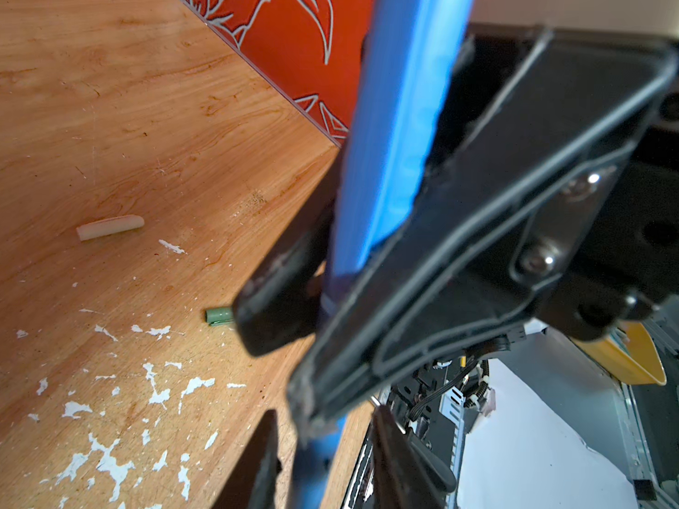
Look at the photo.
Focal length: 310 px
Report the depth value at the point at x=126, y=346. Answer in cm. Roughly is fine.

I'd estimate 27 cm.

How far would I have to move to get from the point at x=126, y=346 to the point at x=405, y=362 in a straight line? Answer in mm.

I'd say 299 mm.

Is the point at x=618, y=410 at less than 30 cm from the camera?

nope

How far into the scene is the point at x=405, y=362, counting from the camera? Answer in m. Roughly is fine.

The point at x=405, y=362 sits about 0.06 m away.

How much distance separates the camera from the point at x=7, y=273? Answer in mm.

I'd estimate 249 mm.

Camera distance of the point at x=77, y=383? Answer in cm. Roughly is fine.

It's about 24 cm away.

